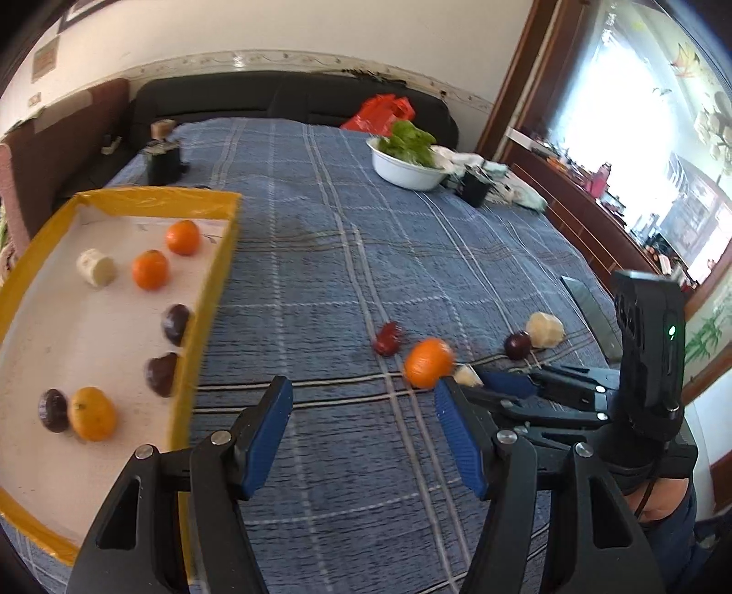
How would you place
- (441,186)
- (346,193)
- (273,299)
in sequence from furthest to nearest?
(441,186) → (346,193) → (273,299)

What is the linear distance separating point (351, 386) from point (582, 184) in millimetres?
1318

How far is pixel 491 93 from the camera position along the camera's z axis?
4.466 feet

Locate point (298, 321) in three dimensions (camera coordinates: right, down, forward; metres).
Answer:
(-0.051, 0.010, 0.214)

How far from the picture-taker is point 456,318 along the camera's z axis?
255 millimetres

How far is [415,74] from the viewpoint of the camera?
124.4 cm

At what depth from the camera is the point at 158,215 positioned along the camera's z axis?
0.769 feet

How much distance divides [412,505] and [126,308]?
0.255 metres

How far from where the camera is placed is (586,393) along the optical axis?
0.143 meters

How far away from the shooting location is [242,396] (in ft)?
0.538

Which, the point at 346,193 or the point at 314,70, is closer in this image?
the point at 346,193

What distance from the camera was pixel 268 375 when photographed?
0.179 metres

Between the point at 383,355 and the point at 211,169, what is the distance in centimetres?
37.2

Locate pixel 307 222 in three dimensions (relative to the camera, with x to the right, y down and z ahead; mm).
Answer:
(-62, -94, 294)

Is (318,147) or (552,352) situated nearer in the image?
(552,352)

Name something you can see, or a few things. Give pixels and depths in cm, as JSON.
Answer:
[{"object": "red bag", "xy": [379, 111], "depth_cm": 93.1}, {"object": "yellow-walled tray", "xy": [215, 283], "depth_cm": 18.5}, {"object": "black container", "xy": [163, 159], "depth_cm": 27.4}, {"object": "black cup", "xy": [474, 187], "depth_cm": 43.6}]

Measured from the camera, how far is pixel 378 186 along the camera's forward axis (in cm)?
40.2

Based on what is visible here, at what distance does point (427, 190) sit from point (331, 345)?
0.345 metres
